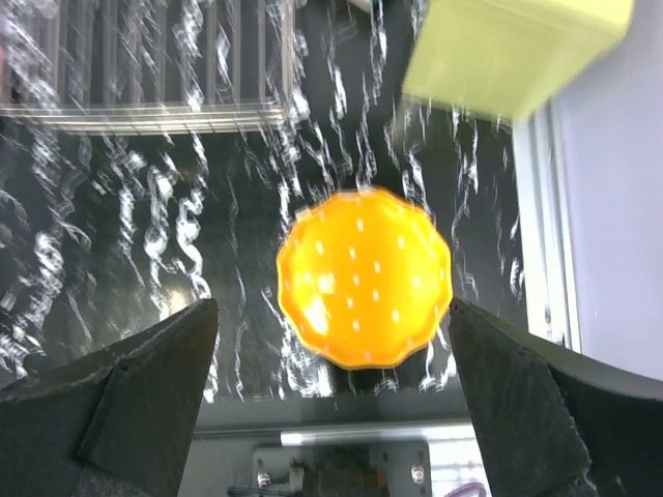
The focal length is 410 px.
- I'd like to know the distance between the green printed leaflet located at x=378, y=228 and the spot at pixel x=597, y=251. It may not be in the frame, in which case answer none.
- none
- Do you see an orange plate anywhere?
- yes
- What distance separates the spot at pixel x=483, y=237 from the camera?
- 478 mm
